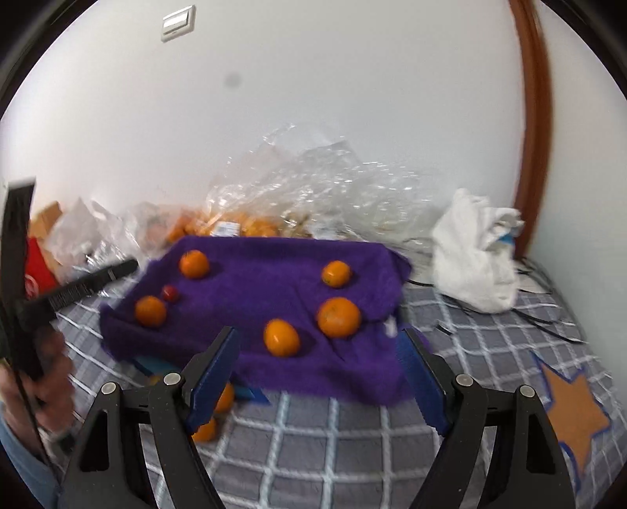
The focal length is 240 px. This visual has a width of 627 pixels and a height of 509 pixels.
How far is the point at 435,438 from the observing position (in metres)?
0.14

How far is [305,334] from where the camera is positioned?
0.24 metres

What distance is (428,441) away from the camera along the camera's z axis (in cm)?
14.1

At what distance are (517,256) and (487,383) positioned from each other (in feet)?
1.39

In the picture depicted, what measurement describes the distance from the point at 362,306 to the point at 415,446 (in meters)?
0.16

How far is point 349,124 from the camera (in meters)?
0.40

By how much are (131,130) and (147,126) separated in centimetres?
6.0

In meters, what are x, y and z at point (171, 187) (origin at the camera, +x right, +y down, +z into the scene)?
(-0.347, -0.188, 0.471)

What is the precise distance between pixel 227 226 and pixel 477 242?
39.8 centimetres

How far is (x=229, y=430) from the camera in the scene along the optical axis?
0.16 metres

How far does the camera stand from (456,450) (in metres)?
0.04

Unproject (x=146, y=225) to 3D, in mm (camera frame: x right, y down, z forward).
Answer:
(-328, -79, 372)

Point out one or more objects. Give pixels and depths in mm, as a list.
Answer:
- checked cloth (353,450): 143 mm
- orange (281,338): 208 mm

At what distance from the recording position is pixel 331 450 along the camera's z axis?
145 mm

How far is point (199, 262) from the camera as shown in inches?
12.18

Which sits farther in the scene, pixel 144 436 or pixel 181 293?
pixel 181 293

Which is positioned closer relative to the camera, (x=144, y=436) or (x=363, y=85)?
(x=144, y=436)

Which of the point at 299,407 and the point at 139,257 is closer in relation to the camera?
the point at 299,407
